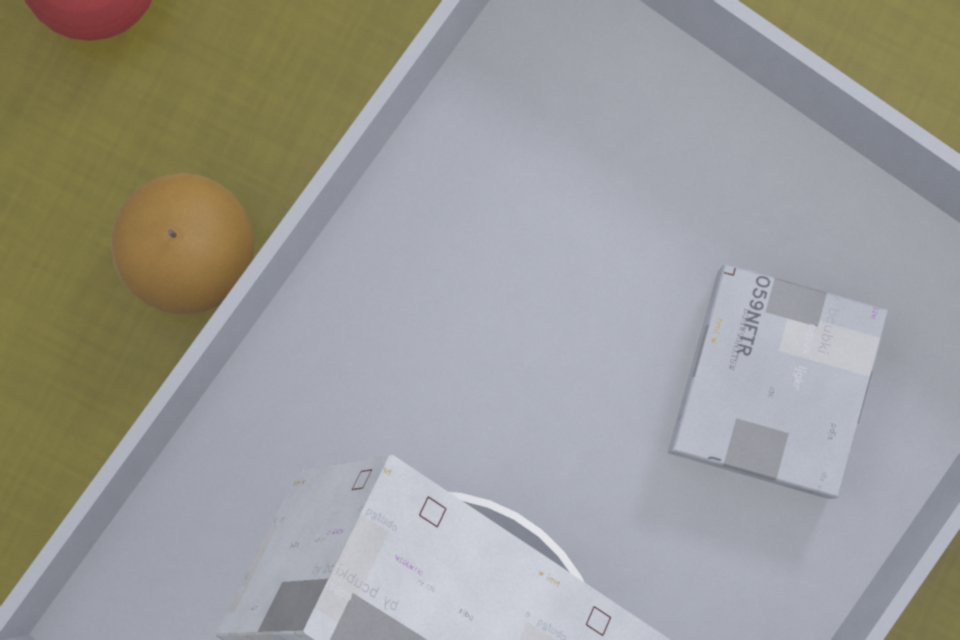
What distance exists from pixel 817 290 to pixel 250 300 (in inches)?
9.62

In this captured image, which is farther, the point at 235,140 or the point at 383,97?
the point at 235,140

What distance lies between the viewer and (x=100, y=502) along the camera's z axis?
0.897 metres

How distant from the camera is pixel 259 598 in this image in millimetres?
809

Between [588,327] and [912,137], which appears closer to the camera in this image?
[912,137]

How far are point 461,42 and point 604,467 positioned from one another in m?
0.202

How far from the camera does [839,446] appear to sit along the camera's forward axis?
36.59 inches

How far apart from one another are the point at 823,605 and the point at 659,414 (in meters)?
0.110

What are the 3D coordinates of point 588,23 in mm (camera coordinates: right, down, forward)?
(49, -134, 977)

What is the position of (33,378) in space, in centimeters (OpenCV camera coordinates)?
(-19.9, 2.6, 96.3)

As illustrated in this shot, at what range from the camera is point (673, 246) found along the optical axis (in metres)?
0.967

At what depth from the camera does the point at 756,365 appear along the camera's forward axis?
3.060 ft

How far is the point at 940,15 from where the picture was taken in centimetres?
98.1

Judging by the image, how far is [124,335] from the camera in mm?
965

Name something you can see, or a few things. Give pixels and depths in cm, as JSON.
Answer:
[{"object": "box", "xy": [778, 381], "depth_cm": 93.2}]

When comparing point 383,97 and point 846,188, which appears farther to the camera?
point 846,188

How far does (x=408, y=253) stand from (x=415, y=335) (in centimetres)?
3.7

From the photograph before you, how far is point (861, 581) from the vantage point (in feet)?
3.123
